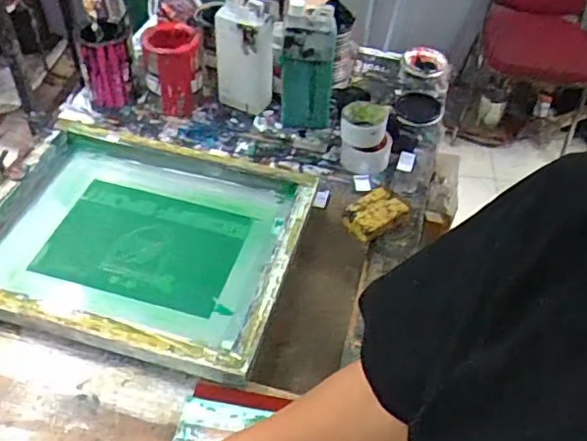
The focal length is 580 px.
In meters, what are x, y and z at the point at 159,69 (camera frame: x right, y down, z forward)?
(-0.260, -0.292, 1.120)

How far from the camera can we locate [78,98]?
119.9 centimetres

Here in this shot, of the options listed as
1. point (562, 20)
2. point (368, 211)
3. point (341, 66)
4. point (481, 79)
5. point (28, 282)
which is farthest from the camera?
point (481, 79)

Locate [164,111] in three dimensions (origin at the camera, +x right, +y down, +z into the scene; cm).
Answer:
(-25.9, -21.9, 116.7)

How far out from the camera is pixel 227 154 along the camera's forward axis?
112.2 centimetres

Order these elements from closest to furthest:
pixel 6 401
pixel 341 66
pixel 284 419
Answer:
pixel 284 419, pixel 6 401, pixel 341 66

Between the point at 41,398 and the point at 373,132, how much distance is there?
70.2cm

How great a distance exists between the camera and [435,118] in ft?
4.049

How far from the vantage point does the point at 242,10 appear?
1080 millimetres

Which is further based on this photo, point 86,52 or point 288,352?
point 86,52

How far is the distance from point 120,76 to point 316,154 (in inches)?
16.75

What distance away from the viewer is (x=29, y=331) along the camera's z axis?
0.834m

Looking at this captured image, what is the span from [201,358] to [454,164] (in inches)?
31.40

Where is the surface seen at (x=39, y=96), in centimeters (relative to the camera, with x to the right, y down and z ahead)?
(-103.0, -50.2, 235.4)

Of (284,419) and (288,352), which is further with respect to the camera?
(288,352)

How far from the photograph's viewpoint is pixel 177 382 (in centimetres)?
79.5

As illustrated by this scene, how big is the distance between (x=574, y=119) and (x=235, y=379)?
2.393 metres

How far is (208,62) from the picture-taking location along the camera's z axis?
1.169 m

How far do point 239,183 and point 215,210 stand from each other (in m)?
0.073

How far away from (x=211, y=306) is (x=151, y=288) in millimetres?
100

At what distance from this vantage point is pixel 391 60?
1432 millimetres

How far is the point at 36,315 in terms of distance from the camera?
2.659 ft

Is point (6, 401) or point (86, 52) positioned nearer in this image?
point (6, 401)
